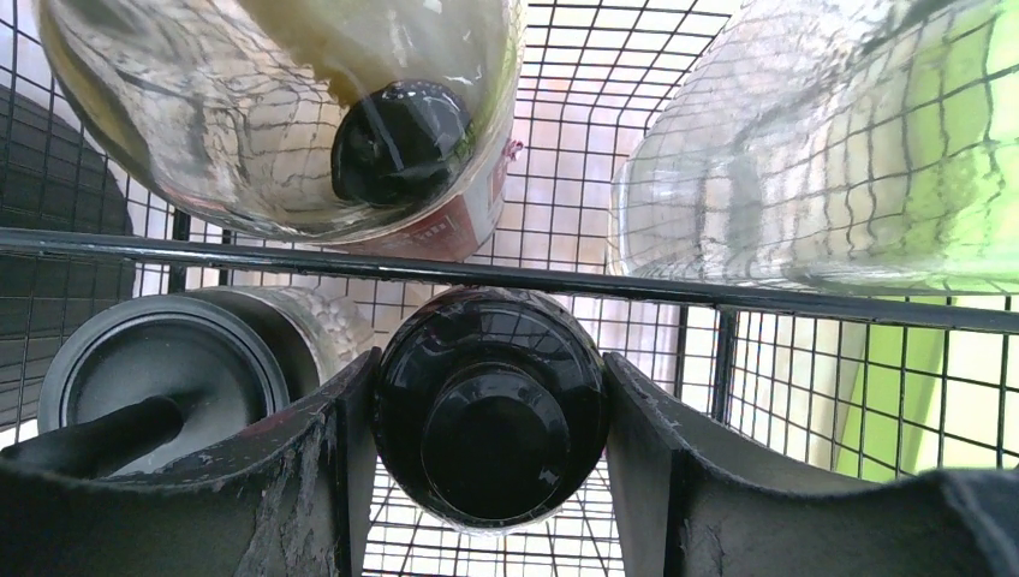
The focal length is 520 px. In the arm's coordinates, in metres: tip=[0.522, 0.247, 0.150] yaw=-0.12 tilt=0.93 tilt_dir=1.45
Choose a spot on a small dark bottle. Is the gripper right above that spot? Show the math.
Small dark bottle: pixel (489, 423)
Going straight down, the gripper lands at: (496, 363)
Gap right in the picture ~ 0.000 m
Gap up in the picture ~ -0.006 m
Picture right, in the arm's axes = (cos(yaw), sin(yaw)) = (cos(-0.12), sin(-0.12)) = (0.993, -0.120)
Picture up, in the arm's axes = (-sin(yaw), cos(yaw)) = (0.120, 0.993)
Move = gap right * picture right + gap up * picture up = 0.000 * (0.993, -0.120) + (-0.006) * (0.120, 0.993) = (-0.001, -0.006) m
Target = tip + move = (0.522, 0.247) + (-0.001, -0.006) = (0.521, 0.241) m
Length of the move = sqrt((-0.001)**2 + (-0.006)**2) = 0.006 m
Lined up (within 0.02 m)? 0.006 < 0.02, so yes
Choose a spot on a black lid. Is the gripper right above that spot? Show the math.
Black lid: pixel (167, 345)
Going straight down, the gripper lands at: (496, 363)
Gap right in the picture ~ -0.078 m
Gap up in the picture ~ 0.006 m
Picture right, in the arm's axes = (cos(yaw), sin(yaw)) = (cos(-0.12), sin(-0.12)) = (0.993, -0.120)
Picture up, in the arm's axes = (-sin(yaw), cos(yaw)) = (0.120, 0.993)
Move = gap right * picture right + gap up * picture up = -0.078 * (0.993, -0.120) + 0.006 * (0.120, 0.993) = (-0.077, 0.015) m
Target = tip + move = (0.522, 0.247) + (-0.077, 0.015) = (0.445, 0.262) m
Length of the move = sqrt((-0.077)**2 + 0.015**2) = 0.078 m
Lined up (within 0.02 m)? 0.078 >= 0.02, so no
